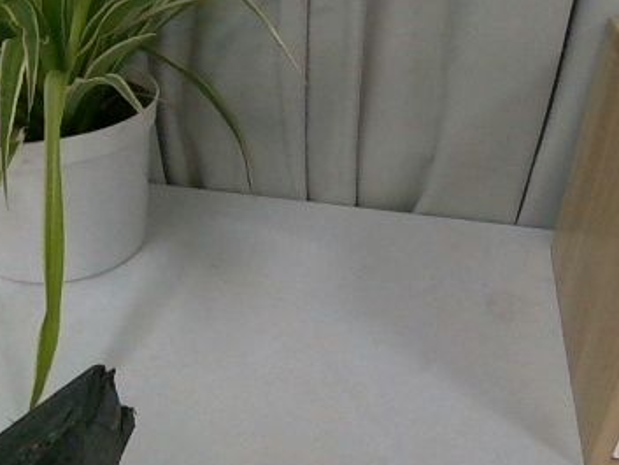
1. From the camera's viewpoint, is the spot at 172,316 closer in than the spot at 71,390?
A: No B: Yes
A
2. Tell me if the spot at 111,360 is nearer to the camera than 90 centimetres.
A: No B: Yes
B
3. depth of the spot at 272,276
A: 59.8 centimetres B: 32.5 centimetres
A
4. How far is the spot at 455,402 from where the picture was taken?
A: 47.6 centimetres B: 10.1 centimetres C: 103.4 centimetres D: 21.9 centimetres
A
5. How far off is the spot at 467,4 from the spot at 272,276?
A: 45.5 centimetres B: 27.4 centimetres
B
